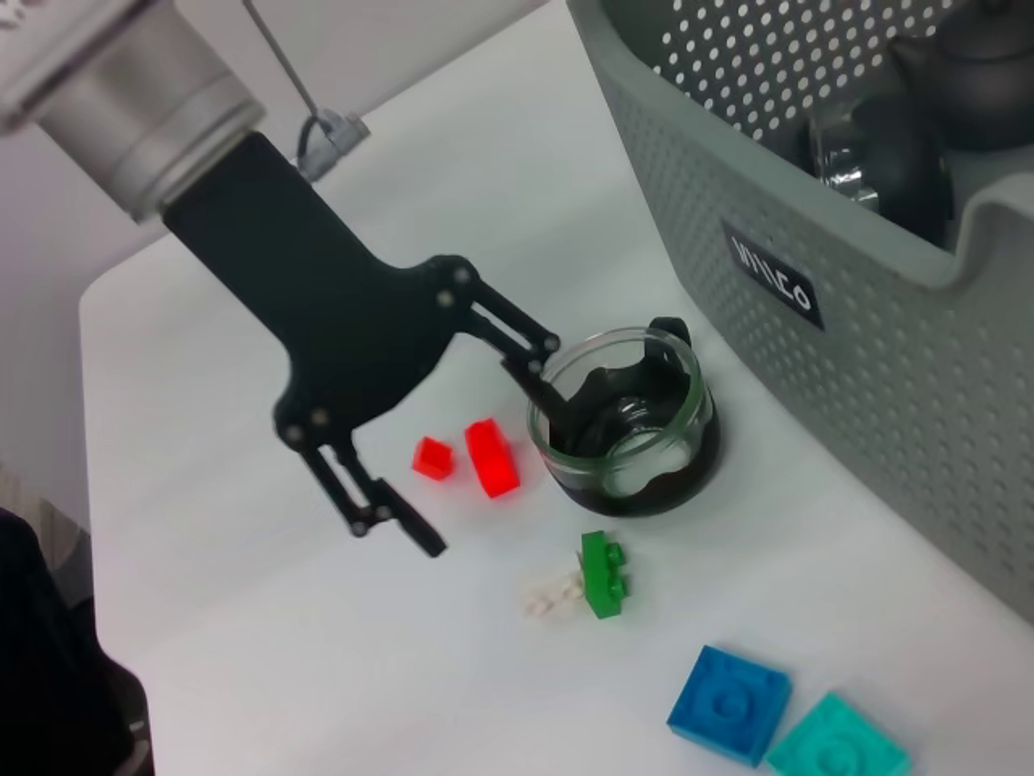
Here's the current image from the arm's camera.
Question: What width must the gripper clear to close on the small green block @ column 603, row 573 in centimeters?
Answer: 1.7 cm

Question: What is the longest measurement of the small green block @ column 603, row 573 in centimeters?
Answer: 3.4 cm

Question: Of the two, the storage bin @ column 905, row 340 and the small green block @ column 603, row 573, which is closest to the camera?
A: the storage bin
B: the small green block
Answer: A: the storage bin

